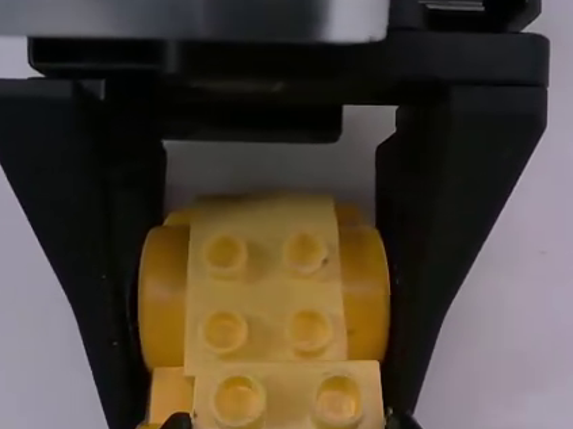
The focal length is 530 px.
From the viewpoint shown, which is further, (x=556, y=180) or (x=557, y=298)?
(x=556, y=180)

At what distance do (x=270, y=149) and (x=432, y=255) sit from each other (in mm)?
85

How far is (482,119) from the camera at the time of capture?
0.09m

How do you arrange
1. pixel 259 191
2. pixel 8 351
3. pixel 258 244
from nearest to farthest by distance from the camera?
pixel 258 244 < pixel 8 351 < pixel 259 191

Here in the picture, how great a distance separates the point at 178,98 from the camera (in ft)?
0.43

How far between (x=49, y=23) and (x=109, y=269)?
62mm

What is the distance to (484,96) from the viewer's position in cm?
9.3

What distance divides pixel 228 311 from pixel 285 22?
63 mm

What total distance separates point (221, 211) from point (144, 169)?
0.077 feet

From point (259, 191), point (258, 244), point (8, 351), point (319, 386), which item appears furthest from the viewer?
point (259, 191)

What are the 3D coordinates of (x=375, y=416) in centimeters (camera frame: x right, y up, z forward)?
(1.5, -3.5, 8.9)

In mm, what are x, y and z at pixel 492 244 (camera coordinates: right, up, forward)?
(63, -9, 161)

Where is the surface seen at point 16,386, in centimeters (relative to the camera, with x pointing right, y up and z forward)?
(-7.1, -4.5, 13.6)

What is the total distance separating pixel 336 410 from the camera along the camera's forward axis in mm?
89

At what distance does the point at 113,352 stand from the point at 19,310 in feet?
0.17

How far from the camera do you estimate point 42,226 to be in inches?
3.94

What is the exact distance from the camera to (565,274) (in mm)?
157

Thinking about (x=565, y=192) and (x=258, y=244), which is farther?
(x=565, y=192)

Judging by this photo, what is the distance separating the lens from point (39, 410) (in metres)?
0.13

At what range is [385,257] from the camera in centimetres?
11.4

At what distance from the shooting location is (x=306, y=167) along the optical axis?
173 millimetres

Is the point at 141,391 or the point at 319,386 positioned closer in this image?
the point at 319,386

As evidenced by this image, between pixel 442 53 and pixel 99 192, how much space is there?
0.07 m
